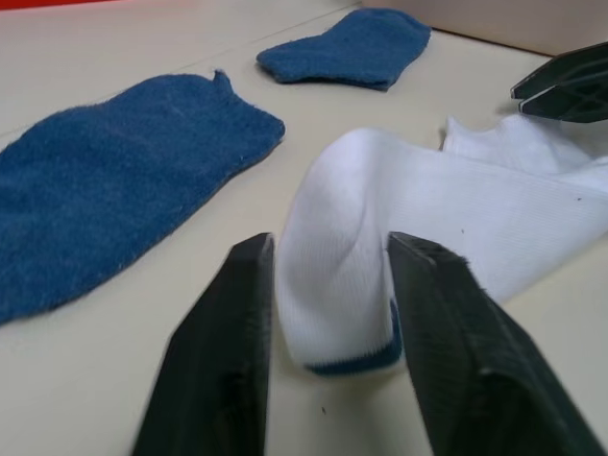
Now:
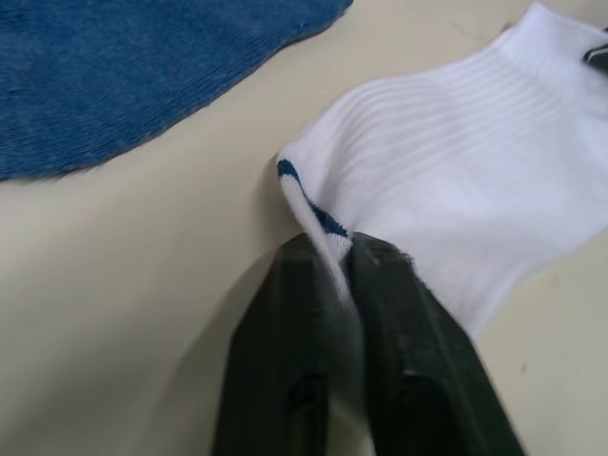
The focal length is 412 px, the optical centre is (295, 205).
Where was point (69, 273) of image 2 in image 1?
[67, 393]
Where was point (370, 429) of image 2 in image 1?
on the gripper
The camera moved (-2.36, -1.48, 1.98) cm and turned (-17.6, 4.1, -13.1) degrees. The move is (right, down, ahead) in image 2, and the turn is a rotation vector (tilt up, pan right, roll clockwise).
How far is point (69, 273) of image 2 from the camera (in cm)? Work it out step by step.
In image 1: (67, 393)
Lens distortion: small
With the camera's turn undone = (67, 393) rotated by (17.6, -4.1, 13.1) degrees = (22, 204)
Parallax in y = 204 - 273 = -69 px
Pixels from centre = 204 - 205 = -1 px
Depth = (focal length × move down - pixels from centre × move ahead) / parallax = (412 × (-1.48) - (-1) × 1.98) / (-69) = (-609.76 - (-1.98)) / (-69) = -607.78 / (-69) = 8.8 cm
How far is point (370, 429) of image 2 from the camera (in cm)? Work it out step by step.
In image 1: it moves with the camera, so can't triangulate
Estimated depth ≈ 6.5 cm
